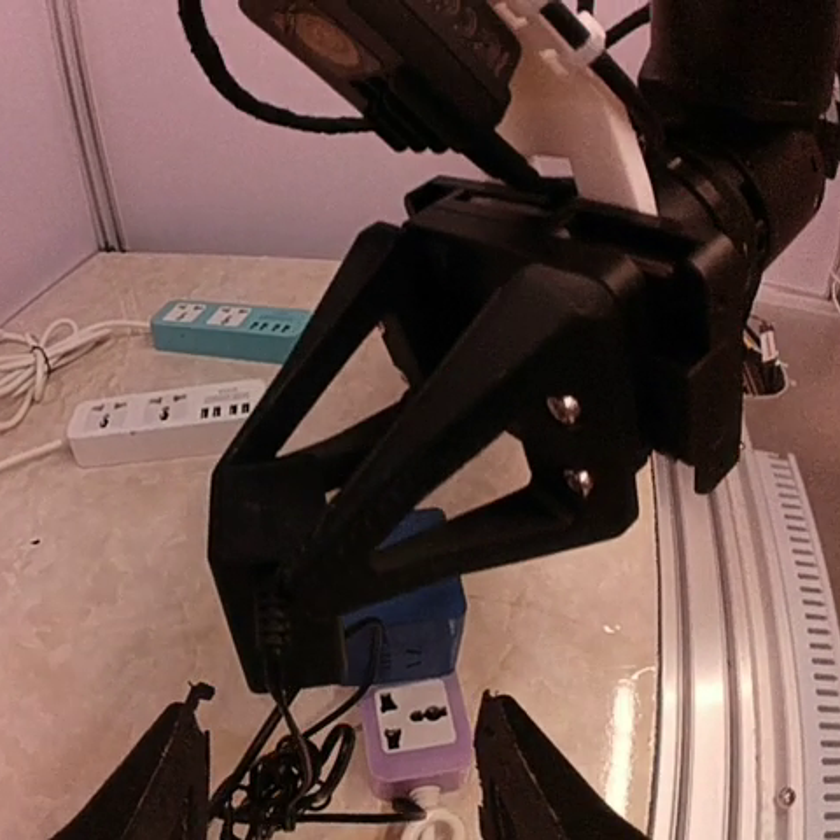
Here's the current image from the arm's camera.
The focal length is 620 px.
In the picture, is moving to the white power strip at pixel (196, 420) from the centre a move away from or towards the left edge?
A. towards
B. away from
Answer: A. towards
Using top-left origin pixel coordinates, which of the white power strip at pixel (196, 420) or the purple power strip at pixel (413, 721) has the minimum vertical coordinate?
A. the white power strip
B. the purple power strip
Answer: A. the white power strip
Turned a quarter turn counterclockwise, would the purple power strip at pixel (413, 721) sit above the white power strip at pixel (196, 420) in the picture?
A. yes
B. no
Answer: A. yes
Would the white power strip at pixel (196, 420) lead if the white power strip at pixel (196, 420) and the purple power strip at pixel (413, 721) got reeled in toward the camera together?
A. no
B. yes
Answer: A. no
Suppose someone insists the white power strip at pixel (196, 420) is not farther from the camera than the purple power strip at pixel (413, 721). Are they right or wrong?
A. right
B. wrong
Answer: B. wrong
